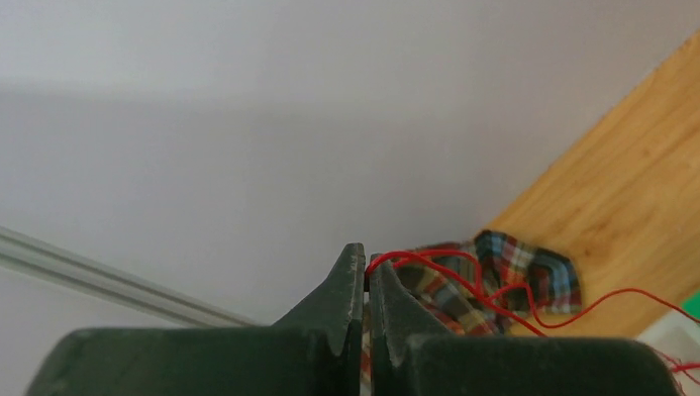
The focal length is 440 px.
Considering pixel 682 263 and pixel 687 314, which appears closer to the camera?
pixel 687 314

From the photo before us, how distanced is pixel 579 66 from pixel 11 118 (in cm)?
66.8

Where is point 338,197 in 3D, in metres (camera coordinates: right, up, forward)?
(-0.015, 0.001, 0.605)

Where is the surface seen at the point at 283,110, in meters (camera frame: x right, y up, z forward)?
(-0.079, 0.104, 0.524)

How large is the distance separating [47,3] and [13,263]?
312mm

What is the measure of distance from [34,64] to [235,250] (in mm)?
313

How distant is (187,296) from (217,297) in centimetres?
4.3

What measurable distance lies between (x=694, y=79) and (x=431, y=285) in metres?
0.428

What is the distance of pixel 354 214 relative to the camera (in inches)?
24.62

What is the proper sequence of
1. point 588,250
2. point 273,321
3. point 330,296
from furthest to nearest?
1. point 273,321
2. point 588,250
3. point 330,296

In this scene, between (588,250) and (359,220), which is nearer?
(588,250)

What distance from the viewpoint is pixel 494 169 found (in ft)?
2.035

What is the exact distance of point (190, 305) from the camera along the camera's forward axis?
656 millimetres

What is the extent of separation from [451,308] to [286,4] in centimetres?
42.5

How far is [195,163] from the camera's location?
0.542 metres

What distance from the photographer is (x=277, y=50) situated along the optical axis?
48.5 cm

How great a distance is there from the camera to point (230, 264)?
2.092ft

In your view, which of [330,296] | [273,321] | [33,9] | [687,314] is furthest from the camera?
[273,321]

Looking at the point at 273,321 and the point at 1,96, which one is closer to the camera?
the point at 1,96

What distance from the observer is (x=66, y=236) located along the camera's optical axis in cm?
56.8

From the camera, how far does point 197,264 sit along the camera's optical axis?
0.629 metres

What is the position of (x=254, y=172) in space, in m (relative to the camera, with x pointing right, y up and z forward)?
(-0.121, 0.033, 0.563)

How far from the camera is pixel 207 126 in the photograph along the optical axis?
0.520 m
